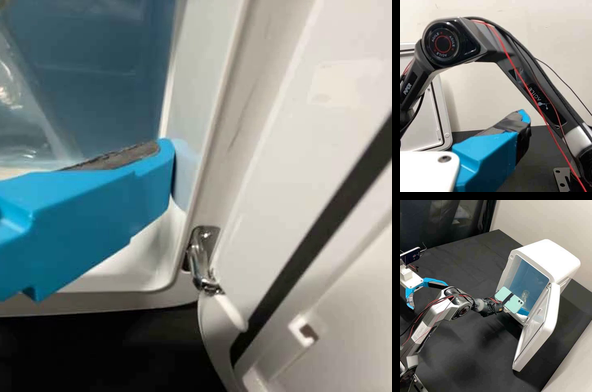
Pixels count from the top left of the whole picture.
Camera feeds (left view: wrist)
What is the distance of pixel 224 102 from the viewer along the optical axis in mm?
105

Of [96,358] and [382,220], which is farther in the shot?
[96,358]

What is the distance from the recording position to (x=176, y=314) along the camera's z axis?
0.199 metres

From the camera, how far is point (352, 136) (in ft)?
0.263

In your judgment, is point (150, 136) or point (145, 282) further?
point (150, 136)

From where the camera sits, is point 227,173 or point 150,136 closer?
point 227,173

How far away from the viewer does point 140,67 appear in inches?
11.61

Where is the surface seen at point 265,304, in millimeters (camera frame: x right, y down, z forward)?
(24, 37, 124)

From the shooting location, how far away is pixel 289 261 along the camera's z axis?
108mm

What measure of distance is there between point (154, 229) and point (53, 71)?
180mm

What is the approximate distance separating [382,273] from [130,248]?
130 mm

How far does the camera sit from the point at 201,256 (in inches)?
5.93

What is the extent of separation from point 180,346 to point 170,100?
127 millimetres

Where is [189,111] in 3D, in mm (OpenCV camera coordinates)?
(-3, -32, 137)

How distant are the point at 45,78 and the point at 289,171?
0.254 m

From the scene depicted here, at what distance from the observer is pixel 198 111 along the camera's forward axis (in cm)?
12.3

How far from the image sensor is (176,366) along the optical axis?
181mm
